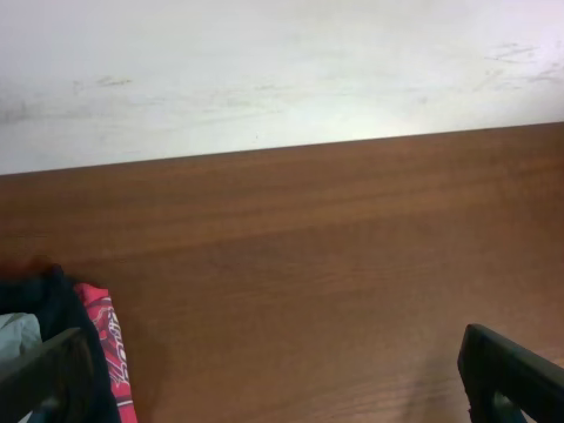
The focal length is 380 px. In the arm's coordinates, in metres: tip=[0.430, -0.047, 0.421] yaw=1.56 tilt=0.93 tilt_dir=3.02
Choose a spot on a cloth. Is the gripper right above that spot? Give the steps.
Cloth: at (95, 297)
Where the gripper would land: (224, 391)
Gap right in the image ≈ -0.167 m
Gap up in the image ≈ 0.100 m
Image right, in the arm's axes = (cos(yaw), sin(yaw)) = (cos(1.56), sin(1.56)) = (0.011, 1.000)
Image up, in the arm's axes = (-sin(yaw), cos(yaw)) = (-1.000, 0.011)
Move = gap right × image right + gap up × image up = -0.167 × (0.011, 1.000) + 0.100 × (-1.000, 0.011) = (-0.102, -0.166) m
Target = tip + move = (0.430, -0.047) + (-0.102, -0.166) = (0.328, -0.213) m
Length of the move = √((-0.102)² + (-0.166)²) = 0.195 m
Lined up (within 0.02 m)? 0.195 ≥ 0.02, so no
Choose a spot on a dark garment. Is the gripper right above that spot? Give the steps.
Dark garment: at (44, 297)
Where the gripper would land: (224, 391)
Gap right in the image ≈ -0.218 m
Gap up in the image ≈ 0.092 m
Image right, in the arm's axes = (cos(yaw), sin(yaw)) = (cos(1.56), sin(1.56)) = (0.011, 1.000)
Image up, in the arm's axes = (-sin(yaw), cos(yaw)) = (-1.000, 0.011)
Move = gap right × image right + gap up × image up = -0.218 × (0.011, 1.000) + 0.092 × (-1.000, 0.011) = (-0.094, -0.217) m
Target = tip + move = (0.430, -0.047) + (-0.094, -0.217) = (0.336, -0.264) m
Length of the move = √((-0.094)² + (-0.217)²) = 0.236 m
Lined up (within 0.02 m)? 0.236 ≥ 0.02, so no
